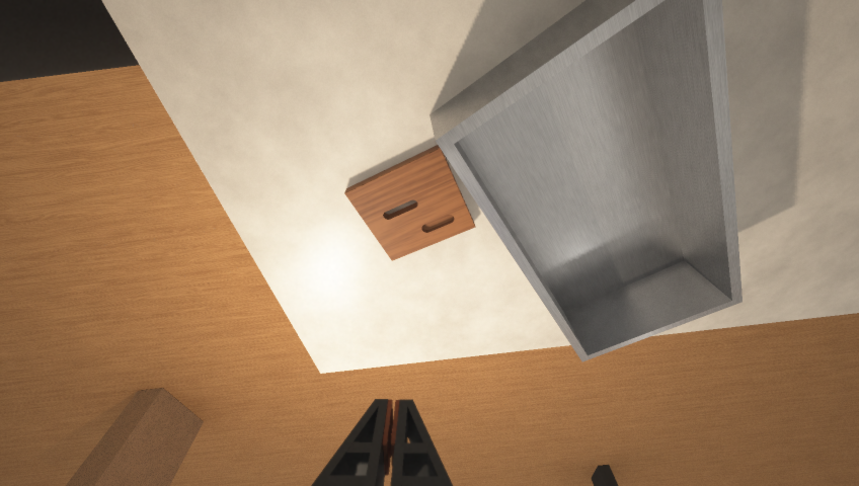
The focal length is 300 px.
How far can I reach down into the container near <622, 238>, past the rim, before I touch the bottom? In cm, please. 6.4
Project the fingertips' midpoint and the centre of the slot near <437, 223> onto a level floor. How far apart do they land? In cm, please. 5.7
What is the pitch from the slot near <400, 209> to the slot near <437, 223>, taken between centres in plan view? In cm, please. 4.0
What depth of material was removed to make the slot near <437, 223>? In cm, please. 0.5
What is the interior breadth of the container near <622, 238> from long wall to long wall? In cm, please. 14.7
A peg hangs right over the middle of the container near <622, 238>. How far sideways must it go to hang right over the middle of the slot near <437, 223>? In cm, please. 14.9
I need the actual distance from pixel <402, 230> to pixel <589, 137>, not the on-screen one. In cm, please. 19.0
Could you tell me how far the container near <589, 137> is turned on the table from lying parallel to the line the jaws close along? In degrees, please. 55
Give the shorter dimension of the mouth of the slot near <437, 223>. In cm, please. 1.1
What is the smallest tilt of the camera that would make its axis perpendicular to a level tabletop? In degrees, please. 35
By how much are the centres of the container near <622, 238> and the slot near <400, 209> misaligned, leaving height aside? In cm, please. 18.4
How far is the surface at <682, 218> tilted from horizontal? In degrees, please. 90
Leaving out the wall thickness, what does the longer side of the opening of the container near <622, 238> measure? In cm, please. 29.2
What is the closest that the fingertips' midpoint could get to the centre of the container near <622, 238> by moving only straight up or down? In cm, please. 18.0
